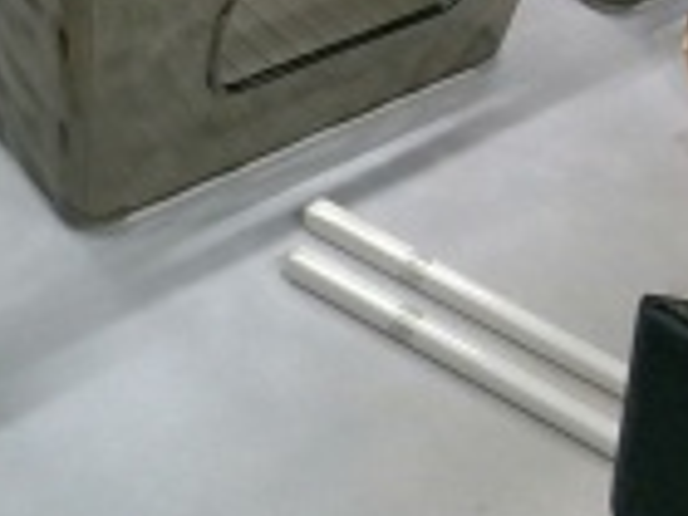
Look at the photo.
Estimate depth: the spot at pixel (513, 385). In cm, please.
approximately 24.8 cm
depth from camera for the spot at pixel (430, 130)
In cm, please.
approximately 30.6 cm
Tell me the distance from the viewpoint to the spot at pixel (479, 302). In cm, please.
approximately 26.3 cm
